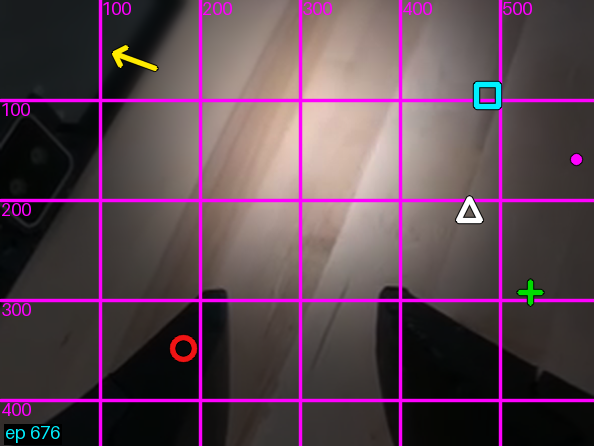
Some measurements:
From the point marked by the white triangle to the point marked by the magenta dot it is 49 mm.
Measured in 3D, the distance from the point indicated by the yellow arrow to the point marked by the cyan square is 1424 mm.
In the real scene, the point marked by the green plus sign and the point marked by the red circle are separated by 203 mm, point to point.
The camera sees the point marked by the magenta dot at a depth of 281 mm.
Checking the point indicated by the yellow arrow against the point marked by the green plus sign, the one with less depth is the point marked by the green plus sign.
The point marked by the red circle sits 83 mm from the camera.
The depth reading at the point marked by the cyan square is 306 mm.
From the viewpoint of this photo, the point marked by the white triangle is 280 mm away.
